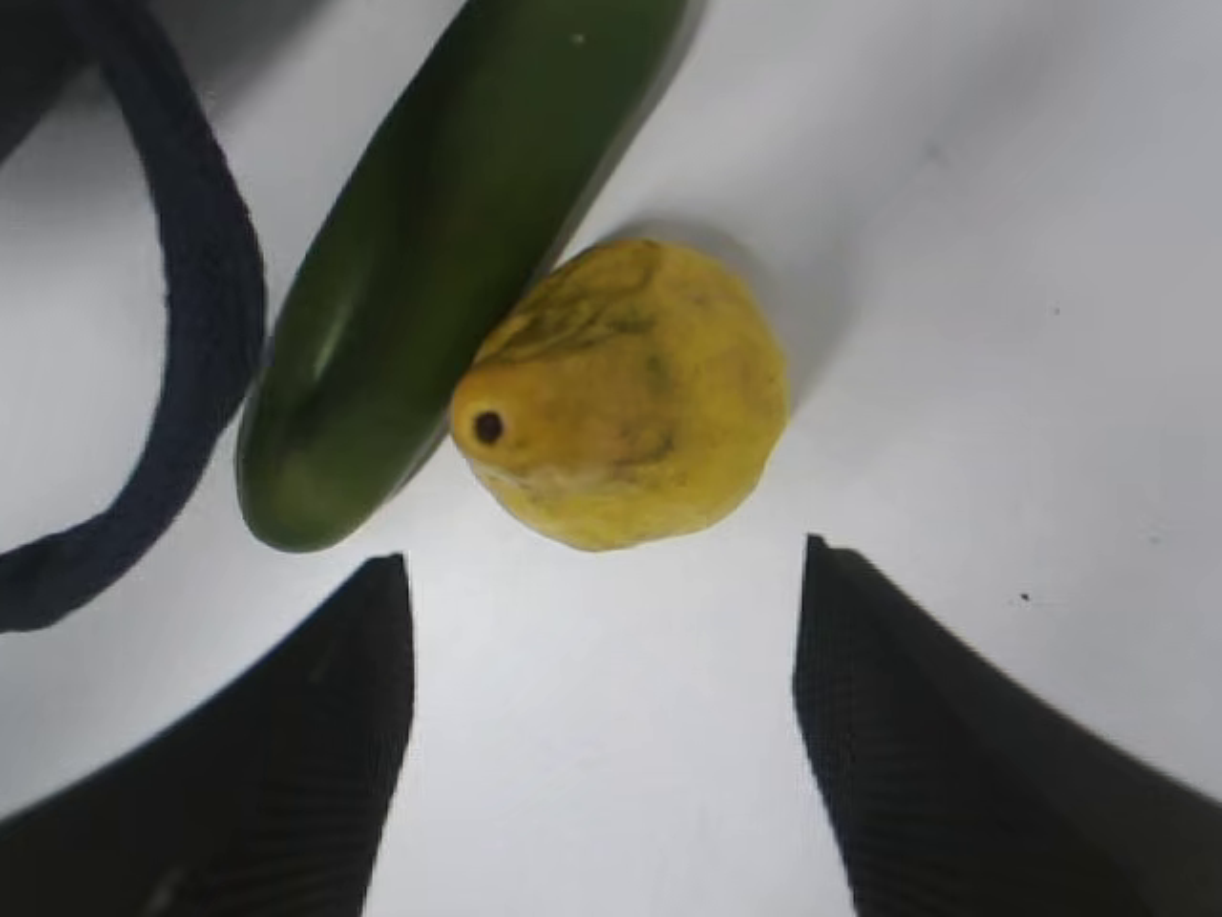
Question: From this photo, how wide is the pear? Round it. Reply in plain English.
Answer: Width-wise, the pear comes in at 7 cm.

Question: Find the distance between the pear and the camera. Round it. Reply in plain English.
Answer: The depth of the pear is 17 cm.

